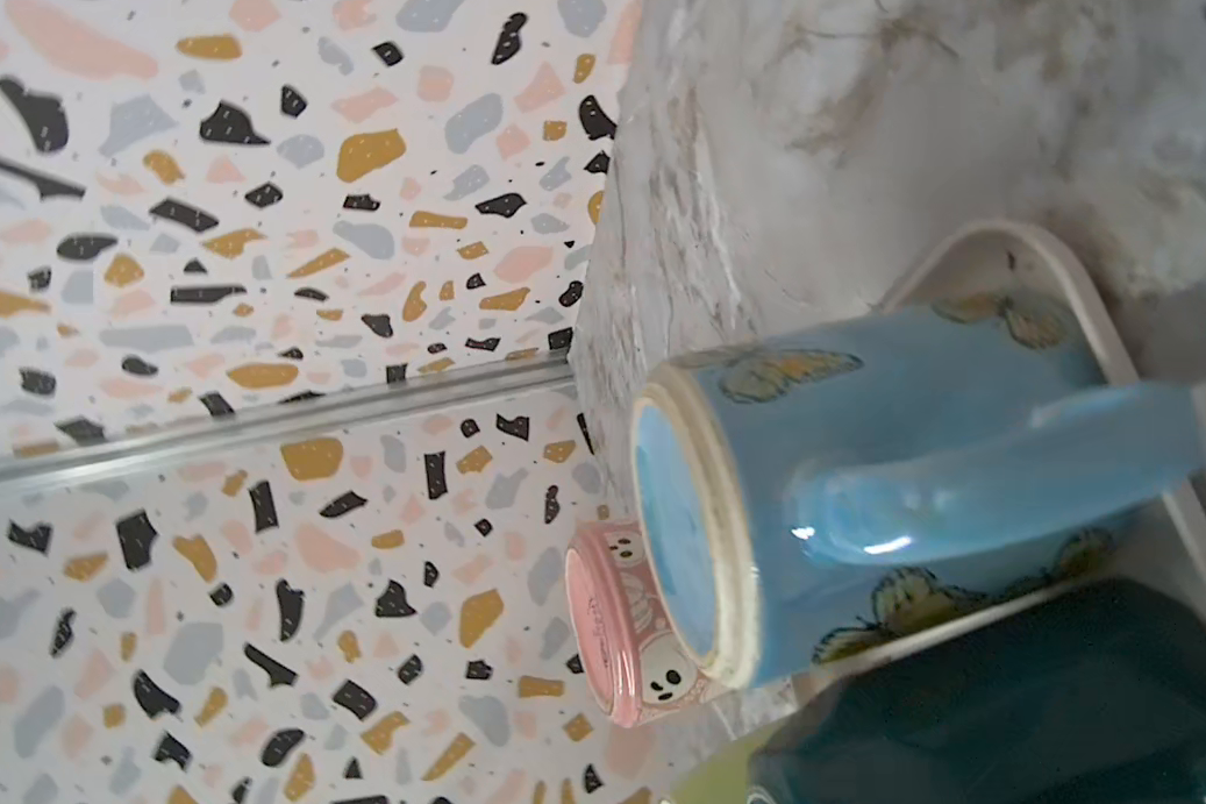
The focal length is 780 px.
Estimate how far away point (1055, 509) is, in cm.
14.6
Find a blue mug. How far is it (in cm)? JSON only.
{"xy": [891, 468], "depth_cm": 15.0}
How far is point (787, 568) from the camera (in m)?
0.17
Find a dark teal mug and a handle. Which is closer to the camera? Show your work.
Dark teal mug: pixel (1061, 754), depth: about 17.4 cm
Handle: pixel (1100, 449), depth: about 15.0 cm
Comparison: 15.0 < 17.4
Answer: handle
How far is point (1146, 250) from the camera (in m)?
0.19
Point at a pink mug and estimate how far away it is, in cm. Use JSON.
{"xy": [642, 676], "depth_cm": 32.0}
